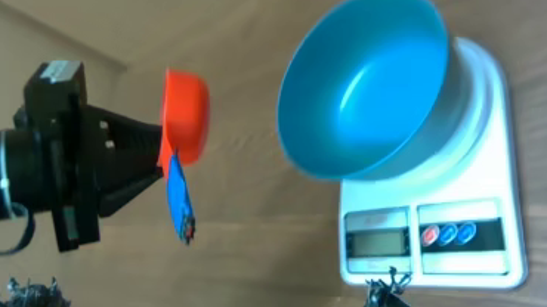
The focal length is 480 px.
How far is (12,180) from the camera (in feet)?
0.840

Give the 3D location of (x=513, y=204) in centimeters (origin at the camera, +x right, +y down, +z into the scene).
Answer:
(16.8, 3.6, 36.1)

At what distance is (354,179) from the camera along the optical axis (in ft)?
1.216

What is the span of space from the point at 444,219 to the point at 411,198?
0.032m

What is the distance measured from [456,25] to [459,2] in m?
0.025

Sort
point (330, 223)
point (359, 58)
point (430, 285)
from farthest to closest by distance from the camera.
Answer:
1. point (330, 223)
2. point (359, 58)
3. point (430, 285)

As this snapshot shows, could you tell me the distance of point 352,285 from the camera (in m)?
0.455

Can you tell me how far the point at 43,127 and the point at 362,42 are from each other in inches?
11.89

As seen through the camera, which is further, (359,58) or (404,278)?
(359,58)

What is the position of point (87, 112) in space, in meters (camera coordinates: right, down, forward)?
(-0.119, -0.026, 0.295)

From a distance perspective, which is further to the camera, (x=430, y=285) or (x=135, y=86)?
(x=135, y=86)

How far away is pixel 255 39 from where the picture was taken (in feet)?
2.322

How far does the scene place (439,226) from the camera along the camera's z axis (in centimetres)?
39.5

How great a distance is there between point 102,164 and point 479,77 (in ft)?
0.952

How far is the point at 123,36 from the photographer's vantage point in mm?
926

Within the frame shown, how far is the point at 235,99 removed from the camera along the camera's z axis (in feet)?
2.279

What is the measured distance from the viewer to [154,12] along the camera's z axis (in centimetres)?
83.8

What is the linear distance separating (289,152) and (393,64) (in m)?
0.127

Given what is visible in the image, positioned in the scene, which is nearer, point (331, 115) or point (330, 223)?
point (331, 115)

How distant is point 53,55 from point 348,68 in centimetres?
73.5

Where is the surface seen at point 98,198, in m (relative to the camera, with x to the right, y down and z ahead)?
(-0.107, 0.027, 0.283)

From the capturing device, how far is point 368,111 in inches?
17.85

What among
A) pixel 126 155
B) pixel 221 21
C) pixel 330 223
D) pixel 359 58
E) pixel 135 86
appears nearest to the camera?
pixel 126 155
